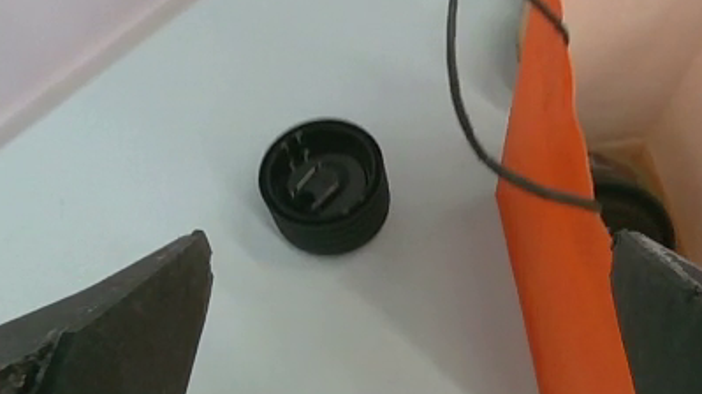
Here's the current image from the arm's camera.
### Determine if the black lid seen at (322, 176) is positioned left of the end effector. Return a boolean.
true

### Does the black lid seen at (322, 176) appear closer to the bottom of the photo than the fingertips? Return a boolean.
False.

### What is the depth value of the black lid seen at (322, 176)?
Measured from the camera, the black lid seen at (322, 176) is 51.0cm away.

